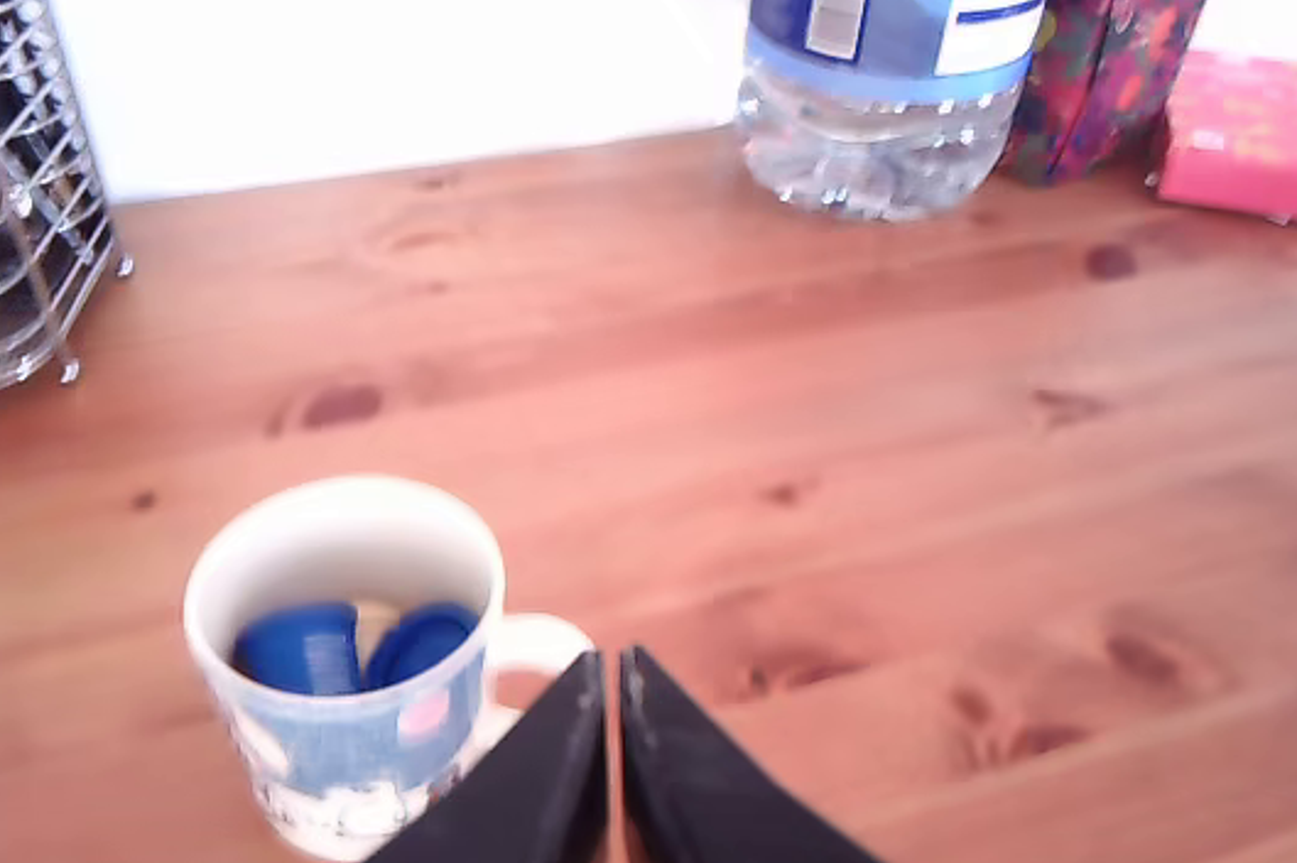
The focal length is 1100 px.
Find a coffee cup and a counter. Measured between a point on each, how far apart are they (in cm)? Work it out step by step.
Coffee cup: pixel (354, 675), depth ≈ 30.4 cm
Counter: pixel (825, 503), depth ≈ 44.2 cm
Offset in the image plane ≈ 16.7 cm
Depth offset = 44.2 − 30.4 = 13.8 cm
Total distance = √(offset in the image plane² + depth offset²) = √(16.7² + 13.8²) = 21.7 cm
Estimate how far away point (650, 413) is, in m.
0.486
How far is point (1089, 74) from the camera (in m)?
0.618
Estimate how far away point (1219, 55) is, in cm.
73.8
